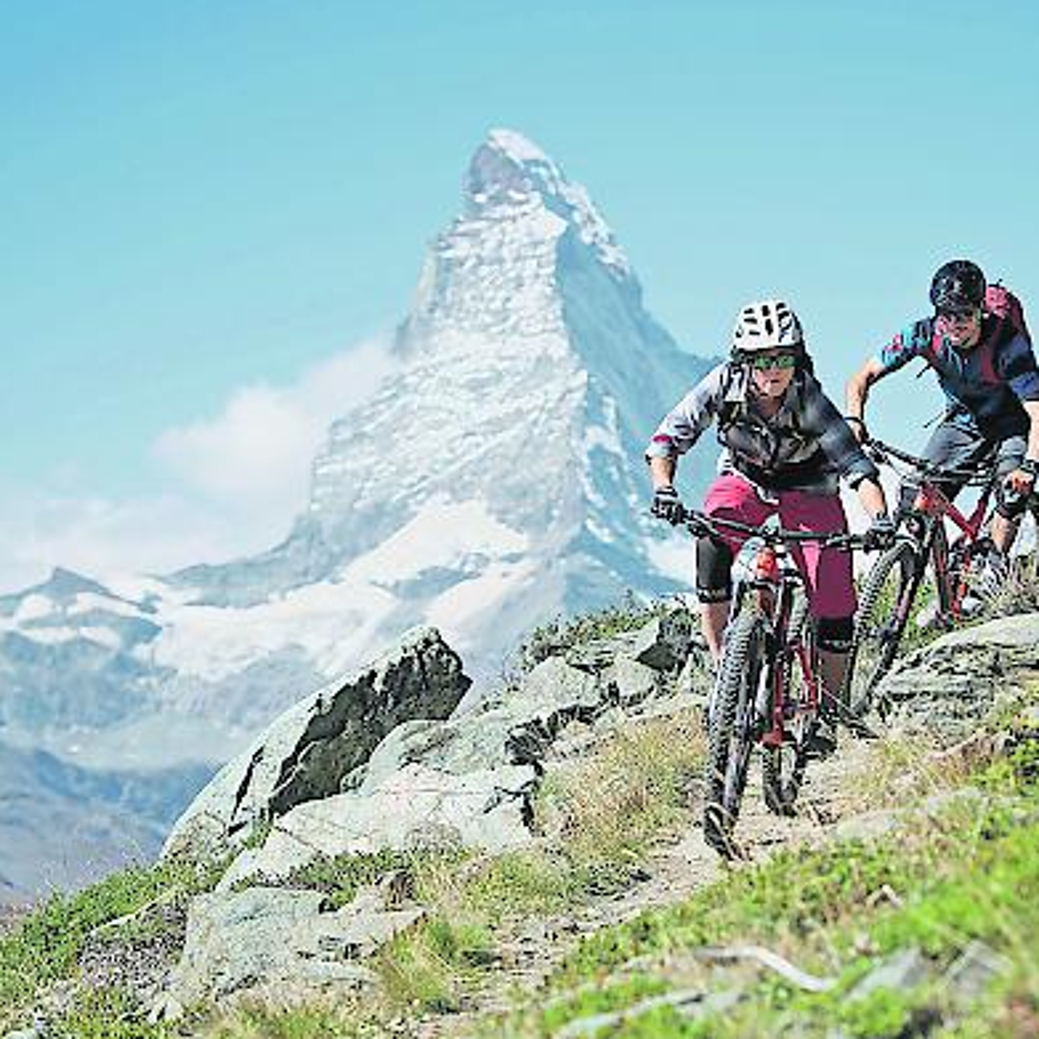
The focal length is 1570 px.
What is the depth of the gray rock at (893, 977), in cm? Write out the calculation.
Edge pixels: (845, 995), (930, 960)
True span ~ 33.2 cm
Span in pixels = sqrt((930 - 845)**2 + (995 - 960)**2) = 92 px
Distance = focal length * true span / span in pixels = 1570 * 33.2 / 92 = 566.6 cm
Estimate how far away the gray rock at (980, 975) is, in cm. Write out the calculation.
Edge pixels: (1004, 956), (956, 1009)
True span ~ 25.4 cm
Span in pixels = sqrt((1004 - 956)**2 + (1009 - 956)**2) = 72 px
Distance = focal length * true span / span in pixels = 1570 * 25.4 / 72 = 553.9 cm
